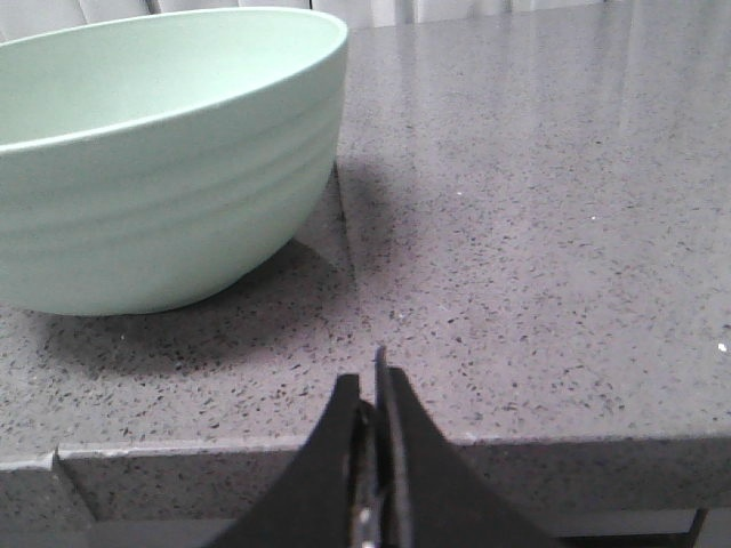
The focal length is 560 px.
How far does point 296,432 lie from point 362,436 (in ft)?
0.313

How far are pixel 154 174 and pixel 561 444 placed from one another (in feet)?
0.471

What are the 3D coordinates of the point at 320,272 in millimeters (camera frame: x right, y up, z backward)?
(-19, -5, -258)

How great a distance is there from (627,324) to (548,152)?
16.0 centimetres

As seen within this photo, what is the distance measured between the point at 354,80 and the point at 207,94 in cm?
22.7

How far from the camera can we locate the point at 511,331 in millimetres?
211

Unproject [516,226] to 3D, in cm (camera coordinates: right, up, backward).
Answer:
(7.5, 1.7, -27.3)

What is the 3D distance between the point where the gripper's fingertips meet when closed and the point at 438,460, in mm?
38

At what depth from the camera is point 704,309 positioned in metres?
0.210

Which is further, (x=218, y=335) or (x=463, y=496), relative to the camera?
(x=218, y=335)

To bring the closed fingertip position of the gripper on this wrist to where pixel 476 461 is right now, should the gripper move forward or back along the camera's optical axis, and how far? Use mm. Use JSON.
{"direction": "forward", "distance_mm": 59}

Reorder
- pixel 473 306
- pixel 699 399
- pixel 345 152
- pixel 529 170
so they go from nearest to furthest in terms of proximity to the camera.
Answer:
pixel 699 399
pixel 473 306
pixel 529 170
pixel 345 152

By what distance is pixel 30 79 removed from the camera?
291mm

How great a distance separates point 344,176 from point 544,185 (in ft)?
0.382

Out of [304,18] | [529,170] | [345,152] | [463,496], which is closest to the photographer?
[463,496]

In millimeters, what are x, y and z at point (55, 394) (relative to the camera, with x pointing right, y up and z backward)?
(-113, -49, -209)

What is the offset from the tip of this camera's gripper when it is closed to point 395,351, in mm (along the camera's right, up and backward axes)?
(10, -2, -92)

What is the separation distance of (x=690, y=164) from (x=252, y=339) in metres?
0.250

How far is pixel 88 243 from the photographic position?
17.0 cm

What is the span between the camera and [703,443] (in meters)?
0.167

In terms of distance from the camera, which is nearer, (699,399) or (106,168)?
(106,168)

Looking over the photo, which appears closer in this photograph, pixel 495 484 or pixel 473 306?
pixel 495 484

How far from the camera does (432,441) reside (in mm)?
85

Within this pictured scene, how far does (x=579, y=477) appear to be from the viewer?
0.175 meters

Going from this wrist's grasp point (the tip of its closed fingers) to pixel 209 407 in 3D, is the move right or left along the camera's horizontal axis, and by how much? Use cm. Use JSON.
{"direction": "left", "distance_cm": 5.6}

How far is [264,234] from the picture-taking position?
20.9cm

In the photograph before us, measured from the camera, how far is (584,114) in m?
0.386
